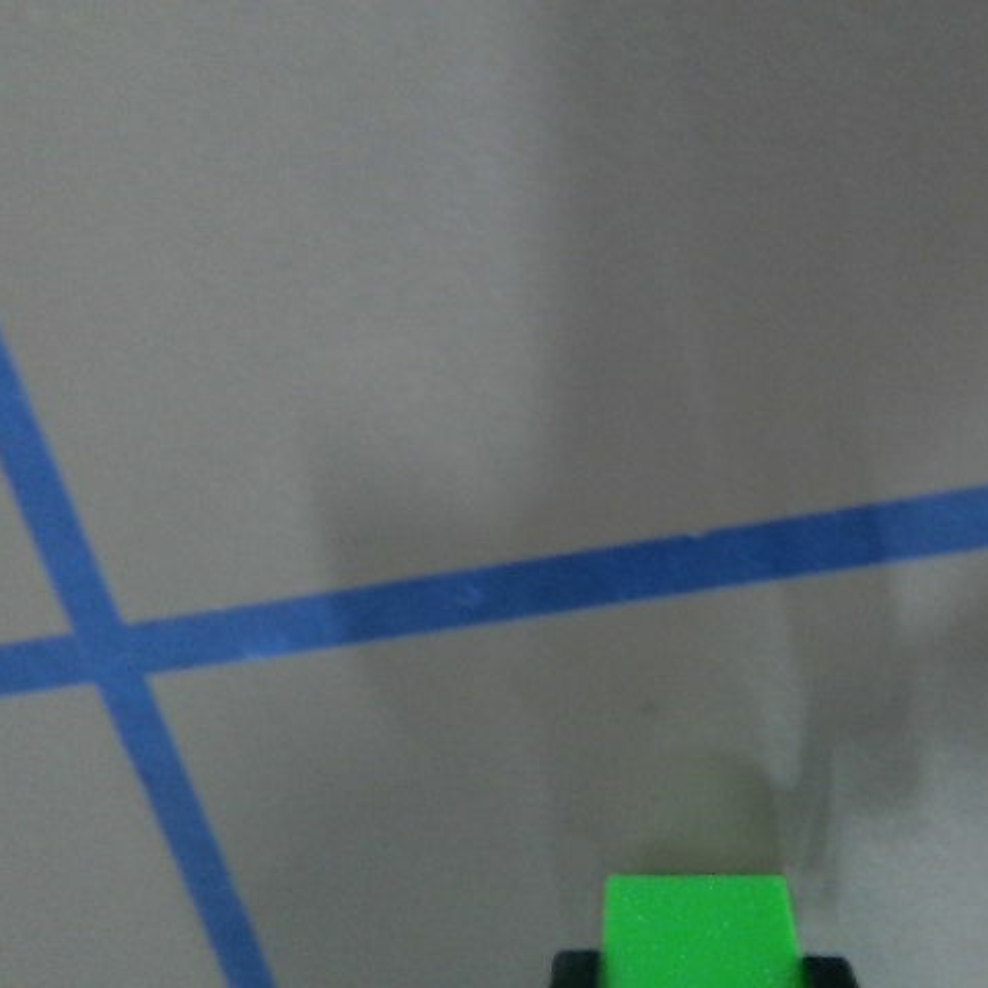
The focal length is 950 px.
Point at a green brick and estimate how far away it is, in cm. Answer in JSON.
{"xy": [700, 927], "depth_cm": 15.5}
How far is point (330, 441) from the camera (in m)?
0.156
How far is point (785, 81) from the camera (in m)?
0.132
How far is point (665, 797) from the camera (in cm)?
16.9
